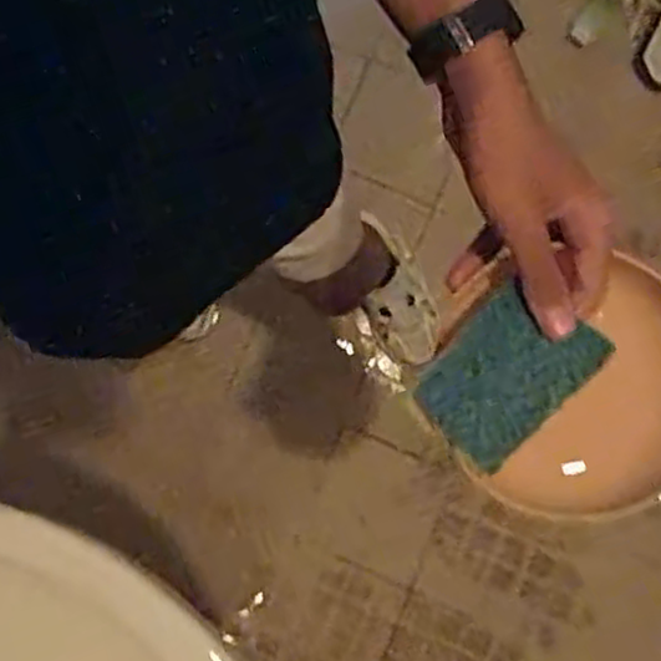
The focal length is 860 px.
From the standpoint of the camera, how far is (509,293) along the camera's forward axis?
44.9 centimetres

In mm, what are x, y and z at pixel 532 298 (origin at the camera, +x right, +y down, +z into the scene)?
(99, -18, 440)

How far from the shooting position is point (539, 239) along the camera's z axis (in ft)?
1.430

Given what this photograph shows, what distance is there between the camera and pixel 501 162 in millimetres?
432

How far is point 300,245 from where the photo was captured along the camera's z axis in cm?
77.1

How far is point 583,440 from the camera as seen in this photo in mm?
503

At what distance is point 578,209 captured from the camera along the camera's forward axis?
0.442 meters

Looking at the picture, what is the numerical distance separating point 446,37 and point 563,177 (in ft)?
0.300

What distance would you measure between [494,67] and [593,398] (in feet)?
0.632

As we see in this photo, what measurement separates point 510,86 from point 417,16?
61 millimetres

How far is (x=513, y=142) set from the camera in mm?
429

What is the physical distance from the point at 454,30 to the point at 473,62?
19 mm

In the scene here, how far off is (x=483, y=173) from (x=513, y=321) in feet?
0.252

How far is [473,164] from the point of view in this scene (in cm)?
44.4

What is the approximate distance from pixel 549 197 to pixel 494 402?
10.8 centimetres

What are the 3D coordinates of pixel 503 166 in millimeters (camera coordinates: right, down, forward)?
(86, -83, 432)

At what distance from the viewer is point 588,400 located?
19.71 inches

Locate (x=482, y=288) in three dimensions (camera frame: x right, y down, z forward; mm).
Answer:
(80, -24, 469)
